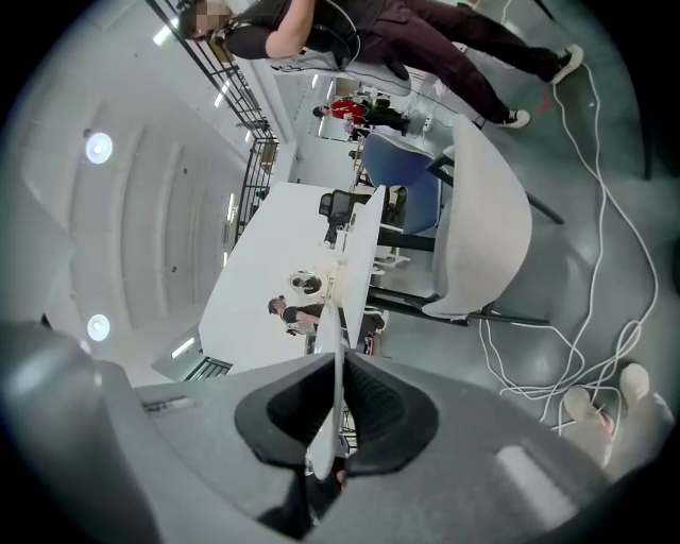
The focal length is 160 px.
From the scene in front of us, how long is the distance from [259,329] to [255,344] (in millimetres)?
360

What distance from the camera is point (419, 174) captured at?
2.744 ft

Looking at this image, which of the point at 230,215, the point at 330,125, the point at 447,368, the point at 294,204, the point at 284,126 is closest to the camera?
the point at 447,368

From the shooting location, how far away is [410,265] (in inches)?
65.69

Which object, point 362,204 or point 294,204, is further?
point 294,204

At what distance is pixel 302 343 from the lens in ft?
8.946

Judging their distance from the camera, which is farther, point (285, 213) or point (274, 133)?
point (274, 133)

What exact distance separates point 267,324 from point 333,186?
4.319 meters

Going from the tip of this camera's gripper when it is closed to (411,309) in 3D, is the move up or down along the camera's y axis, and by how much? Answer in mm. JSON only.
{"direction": "down", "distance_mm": 138}

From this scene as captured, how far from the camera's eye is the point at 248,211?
4.026 metres

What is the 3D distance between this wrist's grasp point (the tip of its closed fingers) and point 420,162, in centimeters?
98.6

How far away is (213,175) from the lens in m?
4.331

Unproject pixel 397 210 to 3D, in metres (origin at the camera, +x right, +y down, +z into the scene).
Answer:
(0.697, -0.765, 1.853)

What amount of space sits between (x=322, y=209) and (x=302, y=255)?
0.893 meters

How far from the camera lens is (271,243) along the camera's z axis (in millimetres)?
2599

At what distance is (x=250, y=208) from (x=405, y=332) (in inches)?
186.22

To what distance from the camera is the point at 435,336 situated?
1092 mm

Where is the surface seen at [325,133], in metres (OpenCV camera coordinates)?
(-0.530, -4.714, 4.418)

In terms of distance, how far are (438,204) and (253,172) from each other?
16.378 feet

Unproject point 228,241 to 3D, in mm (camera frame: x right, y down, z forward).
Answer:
(-4664, -1296, 5834)

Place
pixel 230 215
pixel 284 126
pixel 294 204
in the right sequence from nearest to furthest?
pixel 294 204 < pixel 284 126 < pixel 230 215

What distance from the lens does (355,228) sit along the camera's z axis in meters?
1.173

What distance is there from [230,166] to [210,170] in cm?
107.0

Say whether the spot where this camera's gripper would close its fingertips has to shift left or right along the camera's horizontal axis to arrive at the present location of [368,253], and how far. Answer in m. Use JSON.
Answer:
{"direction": "right", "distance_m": 0.113}

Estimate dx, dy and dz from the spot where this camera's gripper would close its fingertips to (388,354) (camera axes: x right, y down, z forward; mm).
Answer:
(569, 924, 1663)

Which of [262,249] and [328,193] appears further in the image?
[262,249]

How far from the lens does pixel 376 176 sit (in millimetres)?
945
